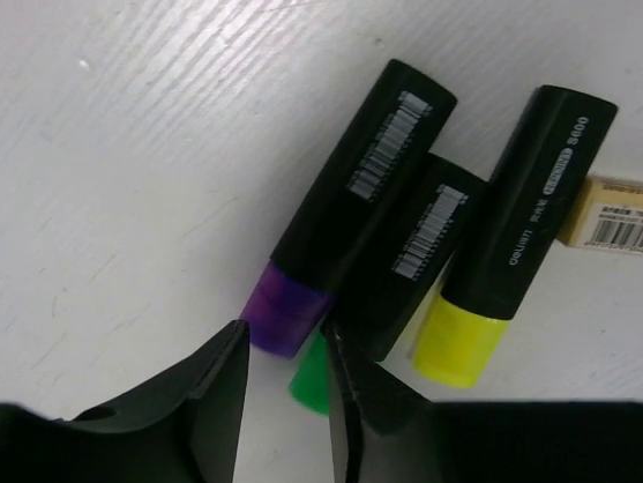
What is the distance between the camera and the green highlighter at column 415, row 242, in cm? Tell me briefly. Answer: Roughly 14.8 cm from the viewpoint.
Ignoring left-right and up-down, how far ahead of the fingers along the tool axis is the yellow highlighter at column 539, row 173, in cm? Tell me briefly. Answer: The yellow highlighter at column 539, row 173: 3.0 cm.
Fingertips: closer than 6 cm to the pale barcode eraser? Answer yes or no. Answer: No.
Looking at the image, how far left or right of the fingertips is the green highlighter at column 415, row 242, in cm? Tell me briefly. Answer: Close to 4.2 cm to the right.
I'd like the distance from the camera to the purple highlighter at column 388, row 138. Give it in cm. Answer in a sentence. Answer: That's 13.3 cm.
